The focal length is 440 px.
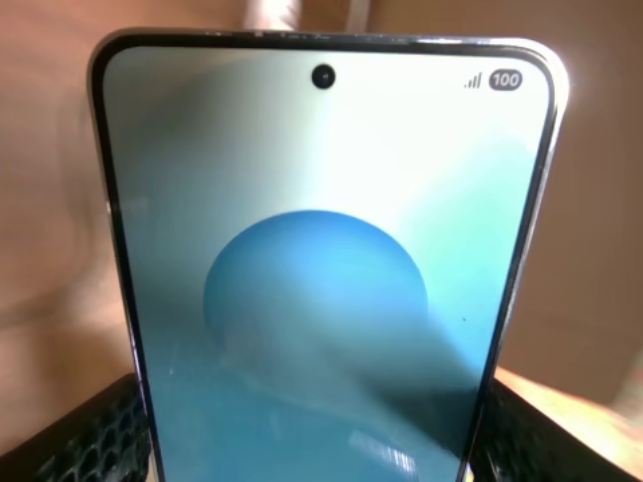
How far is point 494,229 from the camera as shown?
0.075 metres

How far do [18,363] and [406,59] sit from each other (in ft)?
1.494

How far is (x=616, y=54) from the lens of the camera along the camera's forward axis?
70.0 cm

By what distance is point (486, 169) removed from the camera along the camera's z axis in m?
0.071

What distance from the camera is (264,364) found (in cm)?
8.7

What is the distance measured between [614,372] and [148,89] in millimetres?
962

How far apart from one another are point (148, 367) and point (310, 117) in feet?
0.195

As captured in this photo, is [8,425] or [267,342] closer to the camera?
[267,342]

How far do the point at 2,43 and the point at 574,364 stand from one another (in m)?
0.957

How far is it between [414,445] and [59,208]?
0.390 metres

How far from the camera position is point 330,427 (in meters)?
0.092

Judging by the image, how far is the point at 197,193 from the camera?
0.073 metres

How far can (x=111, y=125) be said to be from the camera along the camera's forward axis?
2.76 inches

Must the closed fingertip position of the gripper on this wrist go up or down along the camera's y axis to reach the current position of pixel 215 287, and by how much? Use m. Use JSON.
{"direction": "up", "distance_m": 0.025}

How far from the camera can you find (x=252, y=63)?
0.065 meters

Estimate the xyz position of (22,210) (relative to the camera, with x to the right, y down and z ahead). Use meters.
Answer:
(-0.247, -0.025, 0.351)

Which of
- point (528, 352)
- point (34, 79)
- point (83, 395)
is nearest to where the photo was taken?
point (34, 79)

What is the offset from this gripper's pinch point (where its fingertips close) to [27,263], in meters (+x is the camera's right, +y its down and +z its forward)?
(-0.252, -0.015, 0.274)

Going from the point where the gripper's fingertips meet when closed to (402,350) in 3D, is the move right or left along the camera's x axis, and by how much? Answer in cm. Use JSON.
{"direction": "right", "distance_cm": 1.9}

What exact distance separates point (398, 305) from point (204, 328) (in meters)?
0.037

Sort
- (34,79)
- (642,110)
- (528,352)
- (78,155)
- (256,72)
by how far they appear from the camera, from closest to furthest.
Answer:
(256,72) < (34,79) < (78,155) < (642,110) < (528,352)

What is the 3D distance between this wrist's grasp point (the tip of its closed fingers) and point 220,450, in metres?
0.023

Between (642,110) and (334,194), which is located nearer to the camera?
(334,194)

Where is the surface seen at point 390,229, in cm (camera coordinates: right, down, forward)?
(1.2, -0.2, 7.5)

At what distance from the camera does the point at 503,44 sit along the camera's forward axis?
6.4 centimetres

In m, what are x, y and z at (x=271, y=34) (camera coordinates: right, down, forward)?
(-0.007, -0.031, 0.064)
